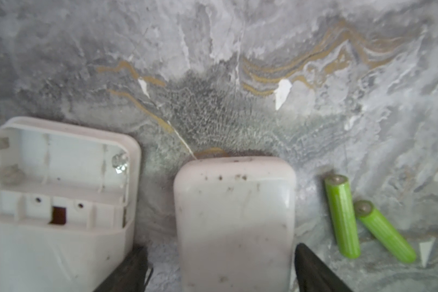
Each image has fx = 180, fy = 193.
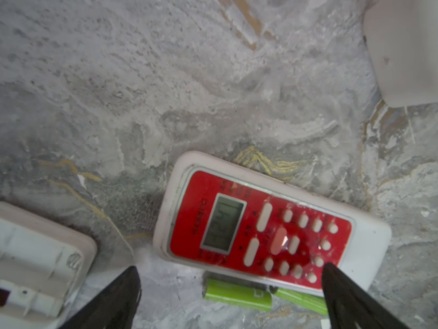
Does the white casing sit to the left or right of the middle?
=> Left.
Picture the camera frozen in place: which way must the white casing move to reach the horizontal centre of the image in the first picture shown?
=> Right.
